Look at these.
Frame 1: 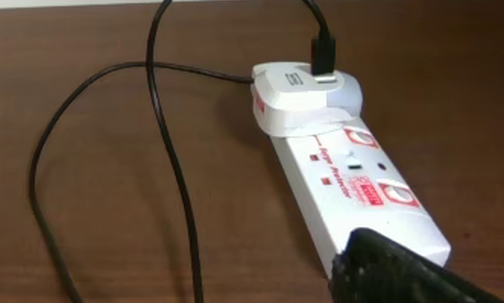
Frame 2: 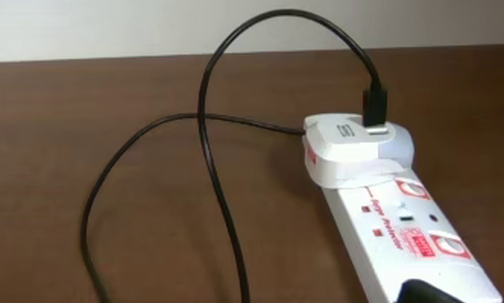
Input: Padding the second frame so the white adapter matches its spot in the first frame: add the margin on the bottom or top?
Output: Bottom
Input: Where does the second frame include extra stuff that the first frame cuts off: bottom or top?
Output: Top
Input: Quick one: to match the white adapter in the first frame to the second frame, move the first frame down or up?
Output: Down
